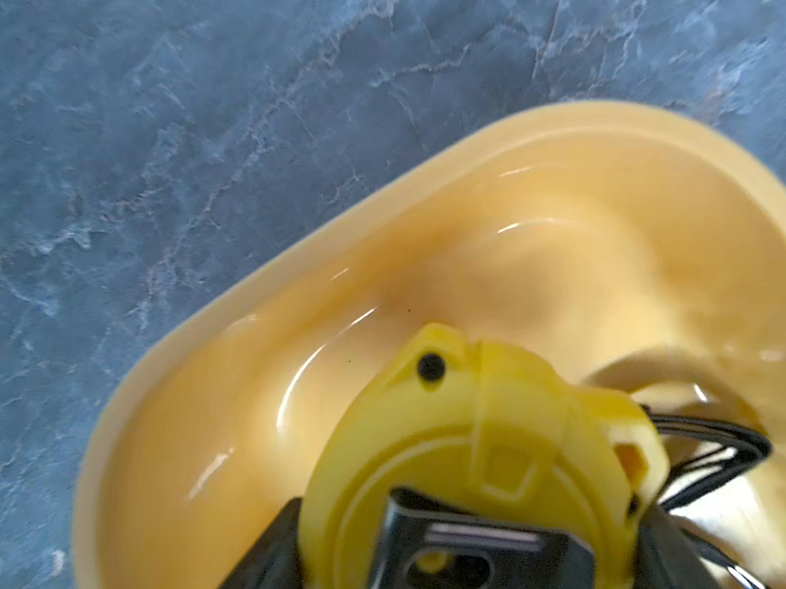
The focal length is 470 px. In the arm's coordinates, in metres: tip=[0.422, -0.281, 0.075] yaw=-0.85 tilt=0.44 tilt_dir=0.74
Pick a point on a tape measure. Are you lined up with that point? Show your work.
Tape measure: pixel (469, 424)
Going straight down, the gripper lands at: (463, 530)
Error right in the picture: about 0.001 m
Error up in the picture: about 0.028 m
Picture right, in the arm's axes = (cos(yaw), sin(yaw)) = (cos(-0.85), sin(-0.85)) = (0.660, -0.751)
Picture up, in the arm's axes = (-sin(yaw), cos(yaw)) = (0.751, 0.660)
Move = error right * picture right + error up * picture up = 0.001 * (0.660, -0.751) + 0.028 * (0.751, 0.660) = (0.022, 0.018) m
Goal = tip + move = (0.422, -0.281) + (0.022, 0.018) = (0.444, -0.263) m
Length of the move = sqrt(0.022^2 + 0.018^2) = 0.028 m
Lined up (within 0.02 m)? 0.028 >= 0.02, so no
